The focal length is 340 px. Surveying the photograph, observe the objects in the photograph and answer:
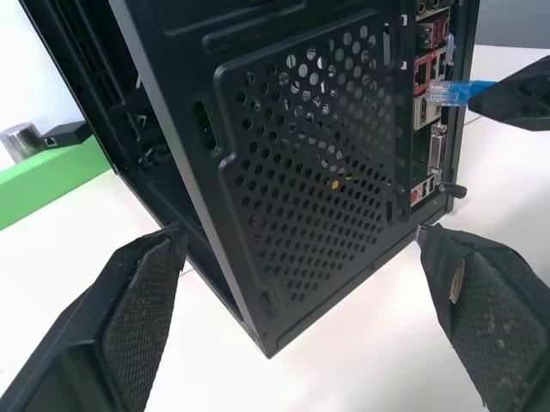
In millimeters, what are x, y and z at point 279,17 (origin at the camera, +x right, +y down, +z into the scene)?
(2, -72, 128)

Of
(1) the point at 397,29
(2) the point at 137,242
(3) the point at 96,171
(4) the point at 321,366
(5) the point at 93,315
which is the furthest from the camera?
(3) the point at 96,171

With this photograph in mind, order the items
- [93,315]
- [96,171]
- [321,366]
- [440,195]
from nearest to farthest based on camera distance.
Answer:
[93,315]
[321,366]
[440,195]
[96,171]

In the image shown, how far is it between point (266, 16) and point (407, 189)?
0.142m

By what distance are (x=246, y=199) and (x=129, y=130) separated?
1.172ft

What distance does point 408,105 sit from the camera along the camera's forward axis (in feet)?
0.614

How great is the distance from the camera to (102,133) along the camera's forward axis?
17.38 inches

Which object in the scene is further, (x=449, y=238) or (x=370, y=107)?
(x=370, y=107)

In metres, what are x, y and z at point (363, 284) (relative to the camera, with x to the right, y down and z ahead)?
(0.061, 0.053, 0.234)

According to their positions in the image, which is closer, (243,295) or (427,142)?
(243,295)

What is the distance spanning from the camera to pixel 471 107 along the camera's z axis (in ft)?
0.513

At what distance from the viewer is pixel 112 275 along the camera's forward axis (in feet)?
0.230

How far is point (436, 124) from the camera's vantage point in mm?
214

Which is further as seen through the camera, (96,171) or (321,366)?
(96,171)

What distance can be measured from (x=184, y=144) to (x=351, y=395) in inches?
6.03

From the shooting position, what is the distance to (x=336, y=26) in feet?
0.473

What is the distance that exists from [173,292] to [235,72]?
0.081 meters

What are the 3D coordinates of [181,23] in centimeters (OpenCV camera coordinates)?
(-3.1, -6.0, 11.0)

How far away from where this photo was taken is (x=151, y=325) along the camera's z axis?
76mm

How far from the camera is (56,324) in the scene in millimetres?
60

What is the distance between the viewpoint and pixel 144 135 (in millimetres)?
449

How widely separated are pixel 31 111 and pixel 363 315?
55.1cm
